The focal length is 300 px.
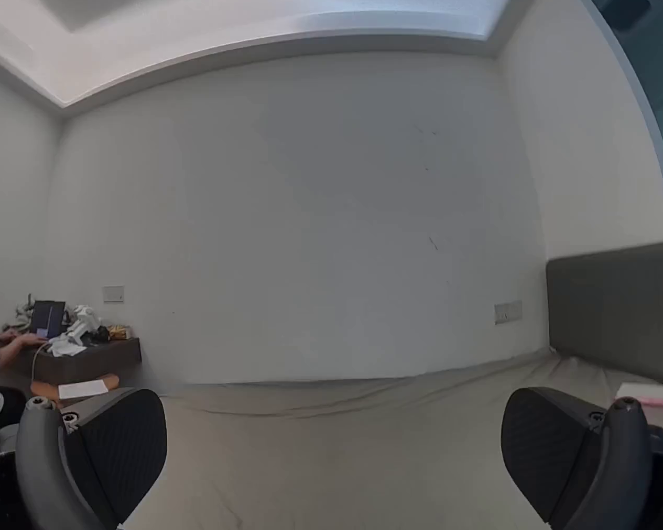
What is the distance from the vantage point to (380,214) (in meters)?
1.432

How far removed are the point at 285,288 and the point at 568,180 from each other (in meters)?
1.519

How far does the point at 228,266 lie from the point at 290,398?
70.3 centimetres

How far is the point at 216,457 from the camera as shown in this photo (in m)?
0.734

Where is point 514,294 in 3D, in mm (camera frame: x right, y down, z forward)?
(966, 169, 1383)

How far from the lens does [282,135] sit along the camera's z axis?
1.471 m

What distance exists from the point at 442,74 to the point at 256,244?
147.9 centimetres

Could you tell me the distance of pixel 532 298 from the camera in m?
1.377

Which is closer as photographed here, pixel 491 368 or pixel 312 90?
pixel 491 368

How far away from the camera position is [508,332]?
4.505ft

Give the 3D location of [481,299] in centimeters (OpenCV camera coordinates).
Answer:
(76.2, 18.3, 139.0)

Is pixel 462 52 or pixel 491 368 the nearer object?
pixel 491 368

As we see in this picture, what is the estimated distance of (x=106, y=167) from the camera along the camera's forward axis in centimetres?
149.5

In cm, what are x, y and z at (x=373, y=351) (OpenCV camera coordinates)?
(20.4, 41.9, 139.5)

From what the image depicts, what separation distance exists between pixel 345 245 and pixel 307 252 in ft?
0.598

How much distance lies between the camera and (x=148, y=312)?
4.736 ft

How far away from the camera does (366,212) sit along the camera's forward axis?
1.435 metres

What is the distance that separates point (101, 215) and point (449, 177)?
6.766 feet

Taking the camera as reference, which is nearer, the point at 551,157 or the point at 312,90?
the point at 551,157

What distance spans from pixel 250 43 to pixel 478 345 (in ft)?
6.875

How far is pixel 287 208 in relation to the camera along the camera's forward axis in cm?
144.7
